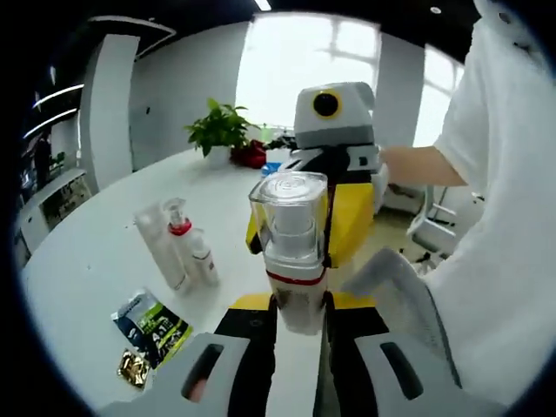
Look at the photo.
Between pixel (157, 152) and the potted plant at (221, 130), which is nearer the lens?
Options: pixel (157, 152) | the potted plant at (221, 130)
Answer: the potted plant at (221, 130)
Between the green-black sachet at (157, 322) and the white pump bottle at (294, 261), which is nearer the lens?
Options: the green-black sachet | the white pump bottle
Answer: the white pump bottle
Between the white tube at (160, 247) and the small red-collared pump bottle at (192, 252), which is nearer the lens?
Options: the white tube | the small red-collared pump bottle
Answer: the white tube
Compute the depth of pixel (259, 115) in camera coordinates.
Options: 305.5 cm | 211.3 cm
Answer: 211.3 cm
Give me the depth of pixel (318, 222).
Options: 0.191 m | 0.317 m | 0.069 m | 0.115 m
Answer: 0.069 m
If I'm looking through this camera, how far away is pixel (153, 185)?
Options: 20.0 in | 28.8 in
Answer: 28.8 in
